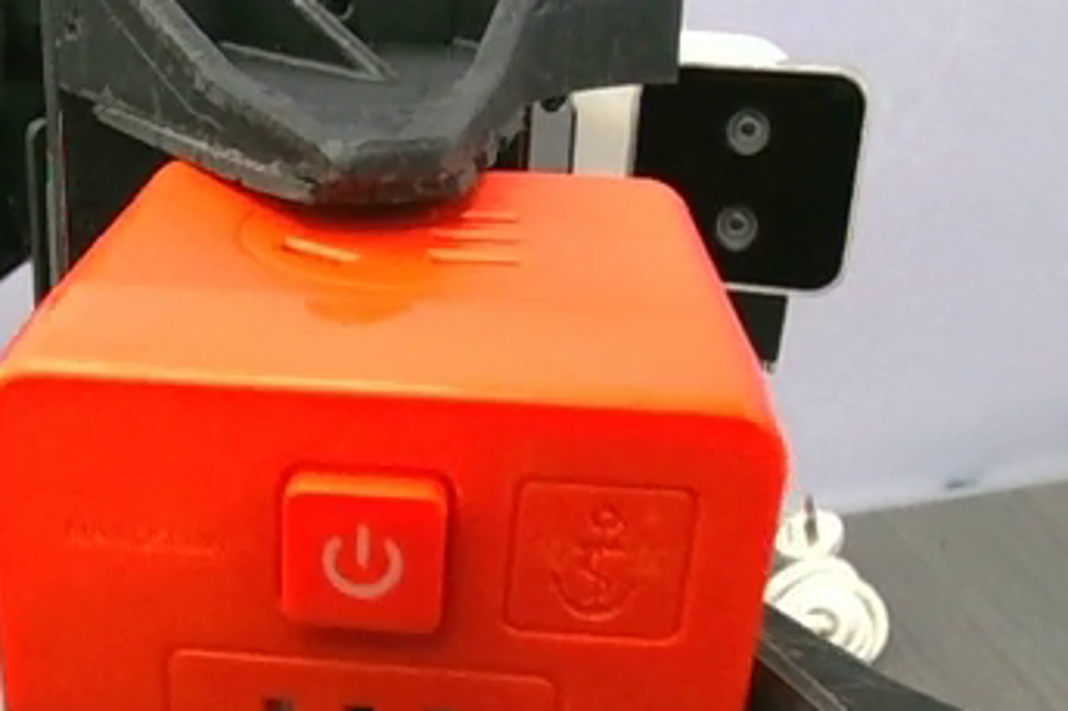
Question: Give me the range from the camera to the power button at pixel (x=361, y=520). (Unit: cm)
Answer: Approximately 9.8 cm.

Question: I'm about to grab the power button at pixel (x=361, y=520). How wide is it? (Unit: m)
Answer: It's about 0.012 m across.

